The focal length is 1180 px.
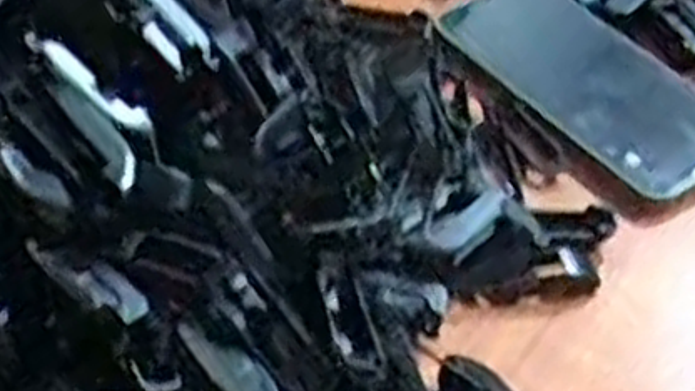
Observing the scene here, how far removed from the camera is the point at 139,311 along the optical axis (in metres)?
0.40

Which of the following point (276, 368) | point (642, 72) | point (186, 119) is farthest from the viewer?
point (642, 72)

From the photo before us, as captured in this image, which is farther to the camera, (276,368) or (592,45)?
(592,45)

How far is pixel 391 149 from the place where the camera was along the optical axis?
19.48 inches

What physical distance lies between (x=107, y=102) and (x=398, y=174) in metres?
0.13

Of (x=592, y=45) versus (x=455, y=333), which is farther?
(x=592, y=45)

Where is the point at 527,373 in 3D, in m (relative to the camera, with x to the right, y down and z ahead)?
(0.069, 0.068, 0.457)

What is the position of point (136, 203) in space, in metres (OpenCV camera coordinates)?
(-0.073, 0.002, 0.415)

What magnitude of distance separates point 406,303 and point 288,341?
0.218ft

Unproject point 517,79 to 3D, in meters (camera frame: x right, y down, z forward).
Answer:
(0.083, -0.057, 0.573)

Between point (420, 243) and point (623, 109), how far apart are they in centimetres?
15.1

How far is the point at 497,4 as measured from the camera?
0.62 metres

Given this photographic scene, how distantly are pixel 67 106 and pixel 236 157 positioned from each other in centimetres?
6.6

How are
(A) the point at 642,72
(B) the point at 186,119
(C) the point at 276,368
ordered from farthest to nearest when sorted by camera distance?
(A) the point at 642,72, (B) the point at 186,119, (C) the point at 276,368

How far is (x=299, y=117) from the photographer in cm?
47.3

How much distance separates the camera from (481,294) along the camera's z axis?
481 mm

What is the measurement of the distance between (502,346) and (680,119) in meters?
0.16

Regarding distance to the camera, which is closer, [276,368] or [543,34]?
[276,368]

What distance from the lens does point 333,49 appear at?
1.747ft

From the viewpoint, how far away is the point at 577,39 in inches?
23.67

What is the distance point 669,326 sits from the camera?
0.47 meters

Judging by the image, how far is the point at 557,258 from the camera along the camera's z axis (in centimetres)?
49.3

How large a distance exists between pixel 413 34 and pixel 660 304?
0.20 m
